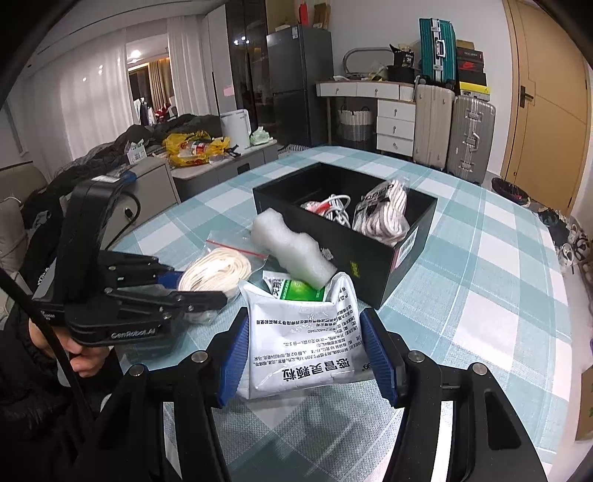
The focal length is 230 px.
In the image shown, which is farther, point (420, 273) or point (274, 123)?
point (274, 123)

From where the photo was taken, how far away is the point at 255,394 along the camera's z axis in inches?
3.83

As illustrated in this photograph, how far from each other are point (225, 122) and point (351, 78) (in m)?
1.414

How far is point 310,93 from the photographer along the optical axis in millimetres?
1852

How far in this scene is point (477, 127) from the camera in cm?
110.8

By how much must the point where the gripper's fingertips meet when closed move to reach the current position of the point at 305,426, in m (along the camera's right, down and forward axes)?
(-0.002, 0.084, 0.000)

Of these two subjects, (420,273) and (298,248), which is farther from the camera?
(420,273)

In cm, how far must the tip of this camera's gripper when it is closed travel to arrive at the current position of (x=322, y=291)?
8.7

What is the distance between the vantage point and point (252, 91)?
2320 mm

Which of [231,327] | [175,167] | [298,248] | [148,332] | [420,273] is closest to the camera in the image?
[231,327]

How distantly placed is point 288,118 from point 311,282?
2.519m

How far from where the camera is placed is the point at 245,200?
39.1 centimetres

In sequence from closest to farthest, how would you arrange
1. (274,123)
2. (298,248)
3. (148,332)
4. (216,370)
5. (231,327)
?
(216,370), (231,327), (148,332), (298,248), (274,123)

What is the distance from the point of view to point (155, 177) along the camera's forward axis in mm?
656

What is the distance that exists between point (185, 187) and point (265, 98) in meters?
2.210

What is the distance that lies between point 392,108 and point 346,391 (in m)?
2.018

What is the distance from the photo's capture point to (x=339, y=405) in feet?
0.463

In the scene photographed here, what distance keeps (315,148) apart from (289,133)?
1995 millimetres

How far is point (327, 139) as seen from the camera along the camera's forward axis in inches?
88.71

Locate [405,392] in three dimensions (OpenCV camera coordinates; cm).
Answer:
(3.4, 4.7, 6.4)

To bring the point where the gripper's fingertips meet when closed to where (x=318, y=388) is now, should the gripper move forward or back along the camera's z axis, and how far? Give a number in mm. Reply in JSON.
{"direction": "forward", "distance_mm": 23}

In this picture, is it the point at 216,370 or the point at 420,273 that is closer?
the point at 216,370

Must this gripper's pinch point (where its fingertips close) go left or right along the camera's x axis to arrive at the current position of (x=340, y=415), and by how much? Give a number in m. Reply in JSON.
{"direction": "right", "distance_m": 0.023}

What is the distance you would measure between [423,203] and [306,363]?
0.211m

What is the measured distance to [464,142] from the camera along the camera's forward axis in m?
1.250

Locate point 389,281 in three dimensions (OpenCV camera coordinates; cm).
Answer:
(6.8, 2.0, 18.1)

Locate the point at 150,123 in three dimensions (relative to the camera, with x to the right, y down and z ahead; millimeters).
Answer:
(-3167, -2698, 3173)
